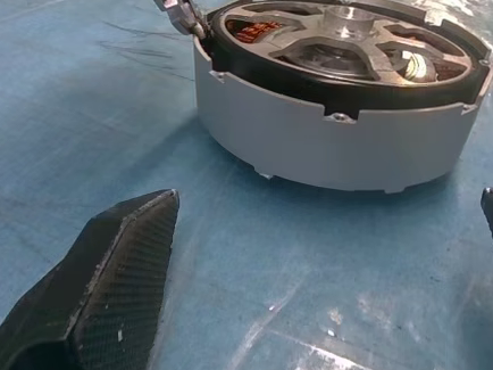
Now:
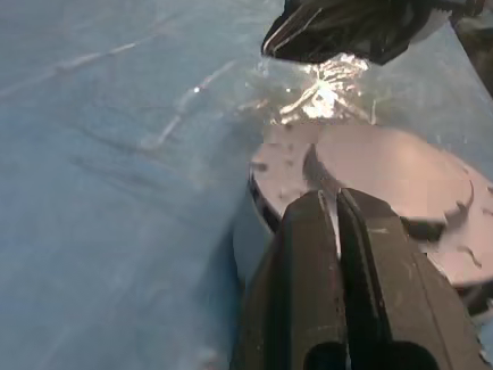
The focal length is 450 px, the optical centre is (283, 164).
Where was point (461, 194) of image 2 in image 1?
moved
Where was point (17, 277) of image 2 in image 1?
[24, 114]
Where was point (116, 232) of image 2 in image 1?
[117, 87]
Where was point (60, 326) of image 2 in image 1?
[49, 144]
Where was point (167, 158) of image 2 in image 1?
[182, 38]
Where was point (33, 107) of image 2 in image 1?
[70, 10]
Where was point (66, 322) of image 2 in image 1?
[55, 142]
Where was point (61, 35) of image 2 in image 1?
out of view
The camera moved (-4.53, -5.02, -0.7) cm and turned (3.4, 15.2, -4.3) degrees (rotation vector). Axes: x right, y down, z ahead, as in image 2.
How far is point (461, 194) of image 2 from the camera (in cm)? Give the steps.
In image 1: it moved, so can't triangulate
Depth by eye ≈ 14.0 cm
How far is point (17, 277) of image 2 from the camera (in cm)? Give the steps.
In image 1: (24, 114)
Lens distortion: small
Without the rotation = (24, 114) rotated by (-3.4, -15.2, 4.3) degrees = (-161, 104)
Shift in x = -161 − 17 = -178 px
Pixels from centre = -161 − 283 = -444 px
Depth = (focal length × move right − pixels from centre × move ahead) ÷ shift = (450 × (-4.53) − (-444) × (-0.7)) ÷ (-178) = (-2038.5 − 310.8) ÷ (-178) = -2349.3 ÷ (-178) = 13.2 cm
